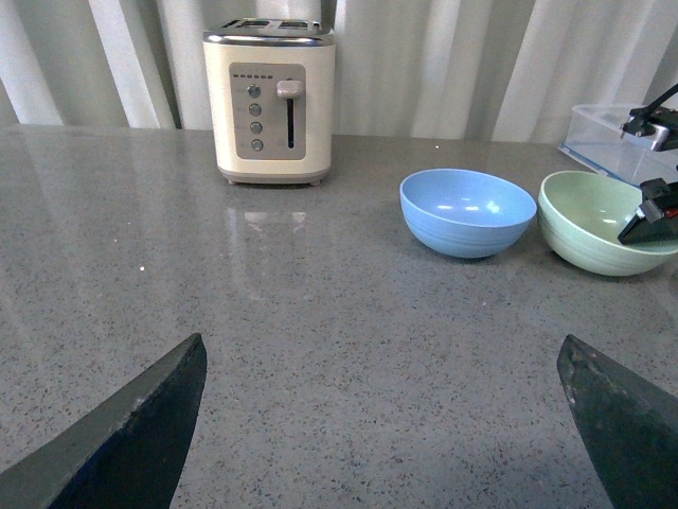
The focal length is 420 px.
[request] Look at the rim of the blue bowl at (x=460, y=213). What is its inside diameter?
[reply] About 13.1cm
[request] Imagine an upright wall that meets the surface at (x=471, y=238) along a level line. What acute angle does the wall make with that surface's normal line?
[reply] About 76°
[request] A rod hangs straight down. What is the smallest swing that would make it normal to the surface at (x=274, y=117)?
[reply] About 88°
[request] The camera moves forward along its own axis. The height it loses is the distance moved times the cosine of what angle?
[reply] About 58°
